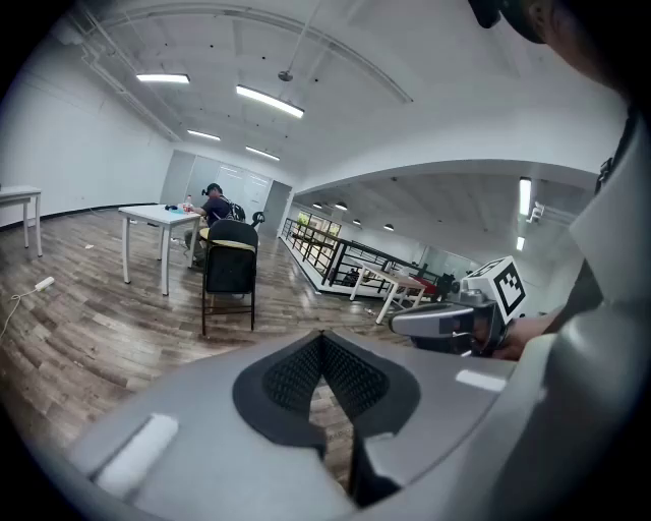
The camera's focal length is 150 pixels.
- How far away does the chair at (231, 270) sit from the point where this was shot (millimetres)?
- 1210 millimetres
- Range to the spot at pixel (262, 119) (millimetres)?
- 3594 millimetres
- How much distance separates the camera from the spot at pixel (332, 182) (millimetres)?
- 3353 millimetres
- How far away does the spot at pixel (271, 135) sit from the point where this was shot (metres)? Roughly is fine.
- 4.51 metres
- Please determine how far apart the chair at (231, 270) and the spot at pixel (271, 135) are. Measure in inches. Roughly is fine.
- 222 inches
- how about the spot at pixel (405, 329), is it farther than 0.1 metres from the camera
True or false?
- true
